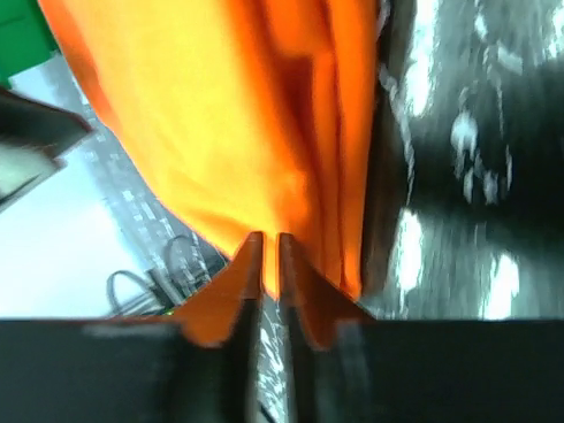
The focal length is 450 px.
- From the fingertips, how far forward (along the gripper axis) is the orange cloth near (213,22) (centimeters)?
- 1 cm.
